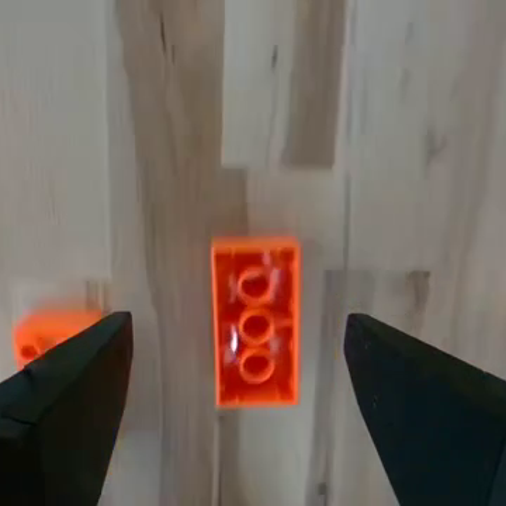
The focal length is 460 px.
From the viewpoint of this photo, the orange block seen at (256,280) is 16.5 centimeters away.
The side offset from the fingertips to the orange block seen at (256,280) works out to 0.8 centimeters to the right.
